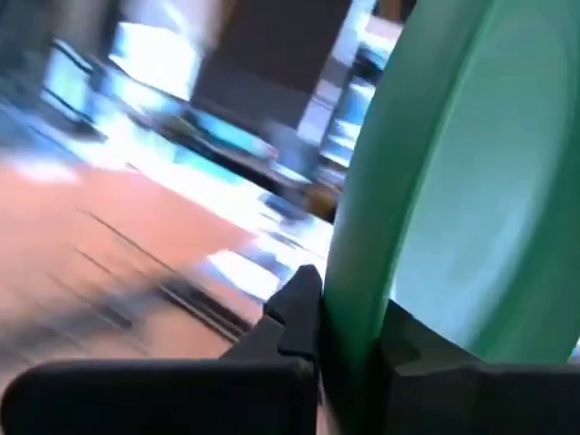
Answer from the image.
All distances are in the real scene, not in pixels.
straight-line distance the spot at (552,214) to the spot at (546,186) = 1.5 cm.
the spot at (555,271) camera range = 19.0 cm.
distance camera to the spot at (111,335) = 63.6 cm.
